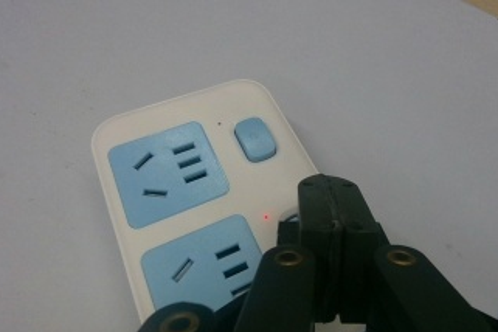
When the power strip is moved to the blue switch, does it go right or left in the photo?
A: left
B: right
B
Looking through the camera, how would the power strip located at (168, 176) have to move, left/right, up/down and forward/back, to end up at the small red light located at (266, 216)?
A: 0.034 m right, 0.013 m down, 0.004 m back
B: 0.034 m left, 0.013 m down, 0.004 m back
A
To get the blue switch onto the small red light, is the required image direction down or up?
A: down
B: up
A
